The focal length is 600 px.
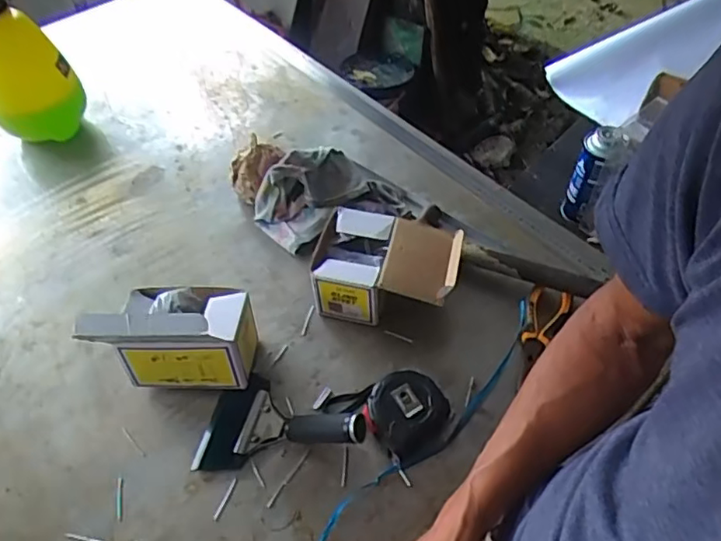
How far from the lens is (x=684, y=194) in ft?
0.904

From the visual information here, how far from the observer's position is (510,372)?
675mm

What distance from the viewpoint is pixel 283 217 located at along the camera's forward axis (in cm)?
82.9

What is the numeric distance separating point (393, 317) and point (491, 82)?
5.696 ft

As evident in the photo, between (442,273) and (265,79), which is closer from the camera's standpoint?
(442,273)

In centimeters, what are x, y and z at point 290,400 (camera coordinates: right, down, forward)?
(-7.8, 14.6, 67.5)

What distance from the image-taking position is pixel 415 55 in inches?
76.11

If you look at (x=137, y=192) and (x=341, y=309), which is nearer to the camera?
(x=341, y=309)

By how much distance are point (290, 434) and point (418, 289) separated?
0.209 meters

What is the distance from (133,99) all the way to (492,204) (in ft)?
2.482

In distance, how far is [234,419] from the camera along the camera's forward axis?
0.662 m

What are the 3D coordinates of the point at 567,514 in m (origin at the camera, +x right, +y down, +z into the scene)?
(0.132, 0.156, 0.375)

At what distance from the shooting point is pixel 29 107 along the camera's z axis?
2.984 ft

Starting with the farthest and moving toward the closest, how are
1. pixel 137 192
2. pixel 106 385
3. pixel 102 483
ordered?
1. pixel 137 192
2. pixel 106 385
3. pixel 102 483

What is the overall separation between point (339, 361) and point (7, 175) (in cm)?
60.3

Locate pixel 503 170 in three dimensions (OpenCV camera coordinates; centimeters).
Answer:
(46.7, -32.5, 192.4)

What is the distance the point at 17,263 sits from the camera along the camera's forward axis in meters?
0.823

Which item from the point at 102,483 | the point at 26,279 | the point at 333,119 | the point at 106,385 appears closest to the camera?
the point at 102,483

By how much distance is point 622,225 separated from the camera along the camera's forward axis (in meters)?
0.368

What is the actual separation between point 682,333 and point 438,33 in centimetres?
178.4

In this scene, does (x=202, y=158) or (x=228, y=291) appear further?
(x=202, y=158)

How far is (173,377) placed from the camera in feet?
2.167

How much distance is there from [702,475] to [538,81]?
2.206 metres
